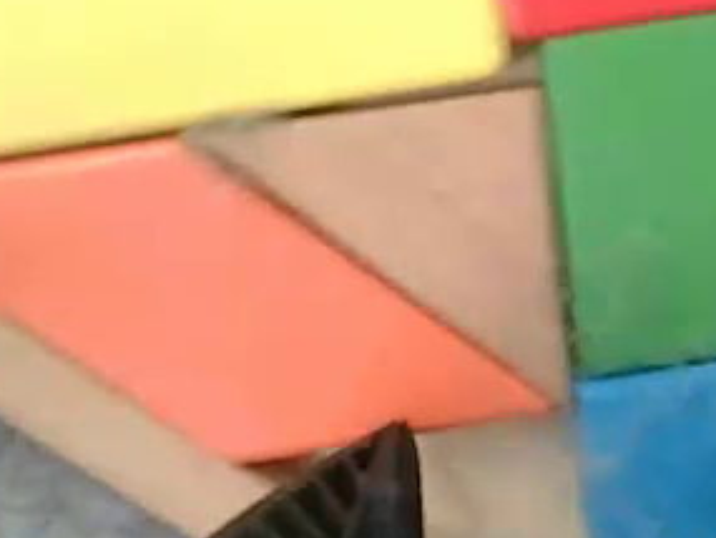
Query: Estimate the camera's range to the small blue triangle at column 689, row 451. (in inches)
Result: Around 5.1 inches.
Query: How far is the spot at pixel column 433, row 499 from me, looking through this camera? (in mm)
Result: Around 136 millimetres.
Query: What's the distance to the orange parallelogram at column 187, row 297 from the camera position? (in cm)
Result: Around 13.4 centimetres.
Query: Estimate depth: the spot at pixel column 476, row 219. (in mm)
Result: Around 130 millimetres.
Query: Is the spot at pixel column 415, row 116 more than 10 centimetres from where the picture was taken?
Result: Yes.
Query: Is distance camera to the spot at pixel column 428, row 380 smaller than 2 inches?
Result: No.
